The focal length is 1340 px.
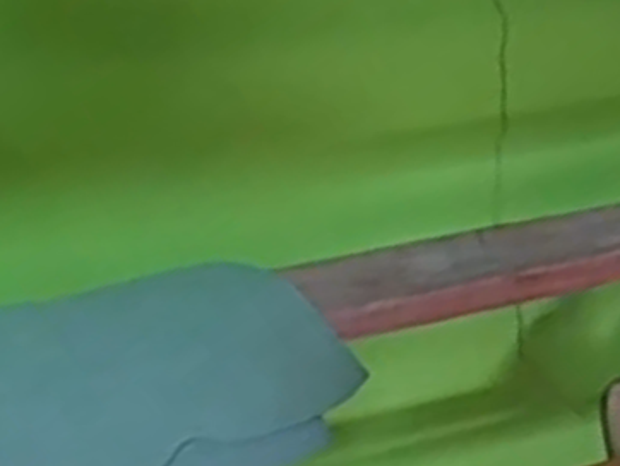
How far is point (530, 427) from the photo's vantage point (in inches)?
38.96

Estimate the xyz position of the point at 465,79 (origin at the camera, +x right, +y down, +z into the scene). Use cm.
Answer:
(9.1, -8.9, 78.2)

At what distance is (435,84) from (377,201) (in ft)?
0.27

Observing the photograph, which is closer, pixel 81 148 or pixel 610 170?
pixel 81 148

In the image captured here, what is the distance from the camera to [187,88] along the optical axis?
0.72m

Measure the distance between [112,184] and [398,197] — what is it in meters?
0.18

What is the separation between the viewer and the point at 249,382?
1.806 feet

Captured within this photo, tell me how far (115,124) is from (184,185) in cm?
6.0

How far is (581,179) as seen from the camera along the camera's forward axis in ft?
2.81

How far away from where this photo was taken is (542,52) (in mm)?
1182

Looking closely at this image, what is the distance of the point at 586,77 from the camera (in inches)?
47.69

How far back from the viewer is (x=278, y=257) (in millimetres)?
803

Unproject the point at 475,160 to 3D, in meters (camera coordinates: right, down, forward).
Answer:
(0.101, -0.044, 0.818)

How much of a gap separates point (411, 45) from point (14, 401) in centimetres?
33.1

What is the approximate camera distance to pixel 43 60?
670mm

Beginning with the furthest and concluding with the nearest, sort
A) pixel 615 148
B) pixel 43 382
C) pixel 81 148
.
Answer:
pixel 615 148 → pixel 81 148 → pixel 43 382

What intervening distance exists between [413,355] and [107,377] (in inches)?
16.98

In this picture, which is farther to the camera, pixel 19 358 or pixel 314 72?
pixel 314 72

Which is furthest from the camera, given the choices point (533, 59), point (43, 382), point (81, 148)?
point (533, 59)

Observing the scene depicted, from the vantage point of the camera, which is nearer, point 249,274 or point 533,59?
point 249,274

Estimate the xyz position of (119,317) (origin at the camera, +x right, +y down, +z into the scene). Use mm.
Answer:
(-81, 36, 565)

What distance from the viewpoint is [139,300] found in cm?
57.8

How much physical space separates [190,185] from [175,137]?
0.03 metres
